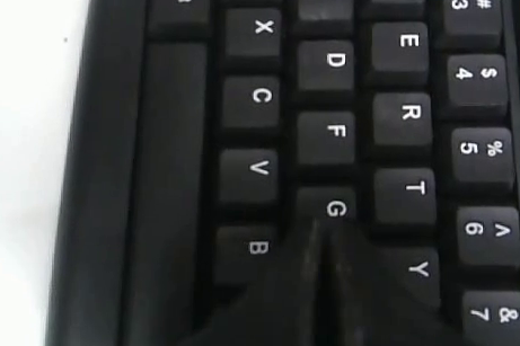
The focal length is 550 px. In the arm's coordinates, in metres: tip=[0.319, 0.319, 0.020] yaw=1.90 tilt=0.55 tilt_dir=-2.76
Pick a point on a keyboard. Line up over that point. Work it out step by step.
Keyboard: pixel (384, 58)
Where the gripper would land: (324, 283)
Error right in the image ≈ 0.015 m
Error up in the image ≈ 0.056 m
Image right, in the arm's axes = (cos(yaw), sin(yaw)) = (cos(1.90), sin(1.90)) = (-0.323, 0.946)
Image up, in the arm's axes = (-sin(yaw), cos(yaw)) = (-0.946, -0.323)
Move = error right × image right + error up × image up = 0.015 × (-0.323, 0.946) + 0.056 × (-0.946, -0.323) = (-0.058, -0.004) m
Goal = tip + move = (0.319, 0.319) + (-0.058, -0.004) = (0.261, 0.315) m
Length of the move = √((-0.058)² + (-0.004)²) = 0.058 m
Lined up before the move (within 0.02 m)? 0.058 ≥ 0.02, so no
